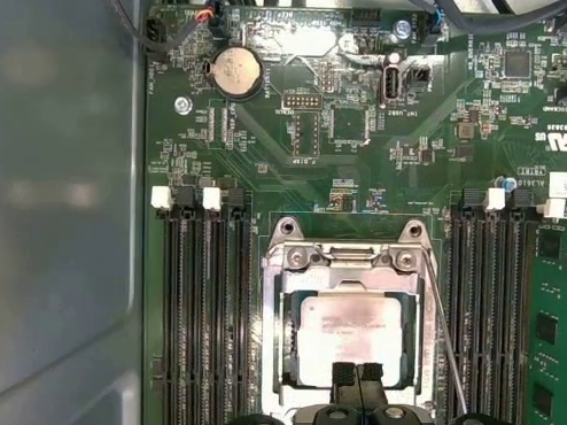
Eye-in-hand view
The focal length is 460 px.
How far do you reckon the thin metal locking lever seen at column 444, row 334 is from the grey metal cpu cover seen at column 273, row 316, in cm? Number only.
7.5
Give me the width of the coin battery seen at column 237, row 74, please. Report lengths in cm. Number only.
2.1
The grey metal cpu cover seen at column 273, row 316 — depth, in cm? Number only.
19.8
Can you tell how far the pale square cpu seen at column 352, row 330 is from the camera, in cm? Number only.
19.2
